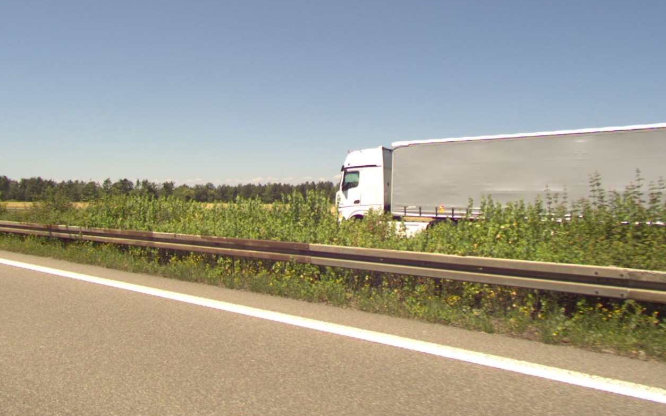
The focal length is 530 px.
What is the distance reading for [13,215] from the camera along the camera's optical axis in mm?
17332

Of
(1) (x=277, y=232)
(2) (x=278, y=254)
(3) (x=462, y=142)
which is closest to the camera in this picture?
(2) (x=278, y=254)

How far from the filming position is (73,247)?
39.3ft

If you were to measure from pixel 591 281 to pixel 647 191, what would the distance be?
1749mm

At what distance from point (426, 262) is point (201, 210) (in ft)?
19.1

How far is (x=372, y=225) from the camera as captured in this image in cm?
869

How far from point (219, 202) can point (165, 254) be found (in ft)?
6.52

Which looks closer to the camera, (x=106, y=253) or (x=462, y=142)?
(x=106, y=253)

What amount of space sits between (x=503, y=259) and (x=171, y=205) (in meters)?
8.39

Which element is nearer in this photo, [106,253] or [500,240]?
[500,240]

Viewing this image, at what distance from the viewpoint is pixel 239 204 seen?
1062 centimetres

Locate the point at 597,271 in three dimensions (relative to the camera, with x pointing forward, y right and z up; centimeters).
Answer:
(555, 262, -61)

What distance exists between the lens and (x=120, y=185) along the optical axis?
14.1m

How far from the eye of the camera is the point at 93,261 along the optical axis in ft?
35.5

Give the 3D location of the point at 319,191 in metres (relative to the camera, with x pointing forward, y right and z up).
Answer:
(9.62, -0.26, 0.30)

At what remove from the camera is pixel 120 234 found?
10807mm

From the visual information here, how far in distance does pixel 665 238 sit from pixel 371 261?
11.1 ft

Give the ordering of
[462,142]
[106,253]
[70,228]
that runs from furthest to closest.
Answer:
1. [462,142]
2. [70,228]
3. [106,253]

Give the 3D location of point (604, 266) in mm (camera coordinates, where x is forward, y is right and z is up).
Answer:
(5545, 2682, -562)

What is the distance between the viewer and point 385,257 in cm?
708

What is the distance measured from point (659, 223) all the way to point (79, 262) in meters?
10.3

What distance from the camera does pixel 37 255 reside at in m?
12.1

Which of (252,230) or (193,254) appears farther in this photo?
(193,254)
